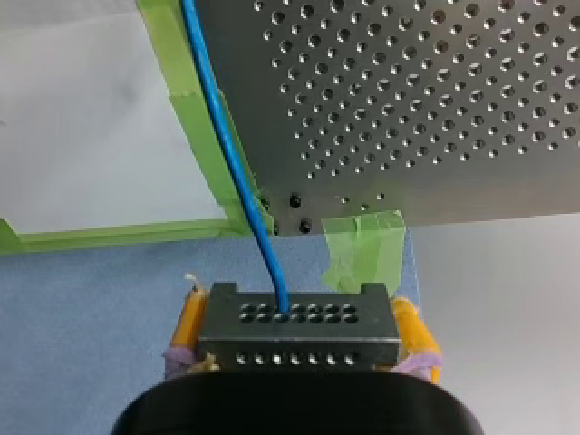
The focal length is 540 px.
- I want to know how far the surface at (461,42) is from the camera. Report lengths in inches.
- 14.0 in.
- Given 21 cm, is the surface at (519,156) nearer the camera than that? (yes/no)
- No.
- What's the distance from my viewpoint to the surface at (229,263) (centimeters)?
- 63.7 cm.
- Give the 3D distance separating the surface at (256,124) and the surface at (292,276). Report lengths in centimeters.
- 26.0 cm.
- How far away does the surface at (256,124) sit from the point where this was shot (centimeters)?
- 42.5 cm.
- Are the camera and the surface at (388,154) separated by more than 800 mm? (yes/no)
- No.
